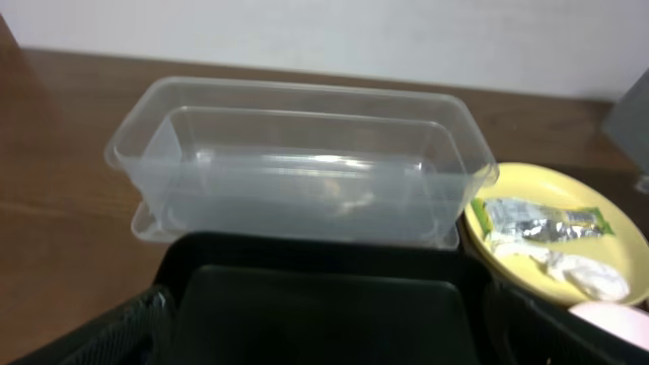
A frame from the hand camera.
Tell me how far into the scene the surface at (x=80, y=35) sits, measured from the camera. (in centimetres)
Around 54.5 centimetres
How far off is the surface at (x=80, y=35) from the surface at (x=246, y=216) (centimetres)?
Around 49.9 centimetres
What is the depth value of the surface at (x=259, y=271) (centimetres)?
Around 30.0 centimetres
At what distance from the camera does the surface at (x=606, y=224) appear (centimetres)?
Around 34.2 centimetres
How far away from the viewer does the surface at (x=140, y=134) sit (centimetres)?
Around 29.1 centimetres
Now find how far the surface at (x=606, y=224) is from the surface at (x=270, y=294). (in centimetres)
Around 35.1 centimetres
